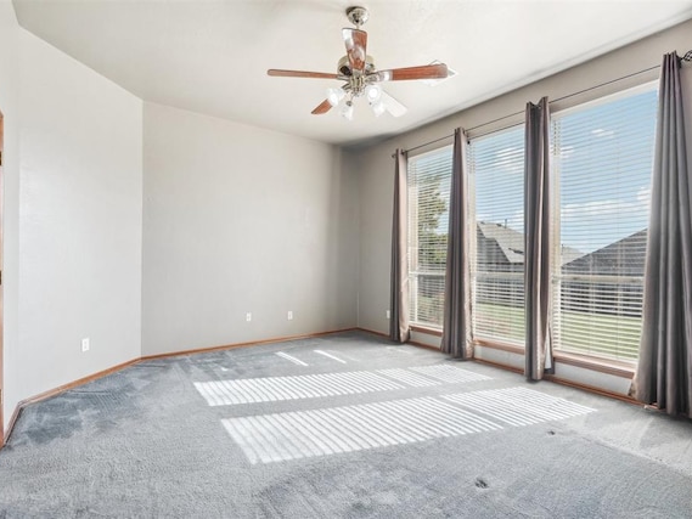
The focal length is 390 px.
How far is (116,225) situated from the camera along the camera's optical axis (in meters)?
4.12

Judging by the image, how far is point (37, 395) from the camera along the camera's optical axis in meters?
3.26

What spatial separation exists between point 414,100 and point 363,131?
131cm

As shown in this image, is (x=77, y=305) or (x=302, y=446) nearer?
(x=302, y=446)

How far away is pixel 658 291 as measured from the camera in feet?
9.51

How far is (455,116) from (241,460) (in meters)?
4.32

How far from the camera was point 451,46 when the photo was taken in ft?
10.6

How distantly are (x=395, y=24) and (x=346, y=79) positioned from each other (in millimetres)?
598

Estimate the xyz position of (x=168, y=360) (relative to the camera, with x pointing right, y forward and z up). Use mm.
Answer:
(-1996, 4492, -1137)

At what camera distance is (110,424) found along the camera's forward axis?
2779 mm

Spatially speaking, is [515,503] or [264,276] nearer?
[515,503]

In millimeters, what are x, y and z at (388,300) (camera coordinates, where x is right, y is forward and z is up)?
(644, 5869, -619)

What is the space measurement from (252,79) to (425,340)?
3.77m

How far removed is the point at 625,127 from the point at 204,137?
14.7ft

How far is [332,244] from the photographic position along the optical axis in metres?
6.21

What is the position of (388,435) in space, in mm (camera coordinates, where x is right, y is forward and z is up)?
(285, 2594, -1169)

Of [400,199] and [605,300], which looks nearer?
[605,300]

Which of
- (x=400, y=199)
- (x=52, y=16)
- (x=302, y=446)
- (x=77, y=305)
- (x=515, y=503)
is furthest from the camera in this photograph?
(x=400, y=199)

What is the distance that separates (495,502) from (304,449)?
1115 millimetres

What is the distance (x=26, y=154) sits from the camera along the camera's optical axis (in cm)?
321

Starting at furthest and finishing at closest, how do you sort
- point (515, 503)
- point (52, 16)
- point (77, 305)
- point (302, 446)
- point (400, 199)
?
point (400, 199) > point (77, 305) > point (52, 16) > point (302, 446) > point (515, 503)

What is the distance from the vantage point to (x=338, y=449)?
241 centimetres

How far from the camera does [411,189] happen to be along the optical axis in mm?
5573
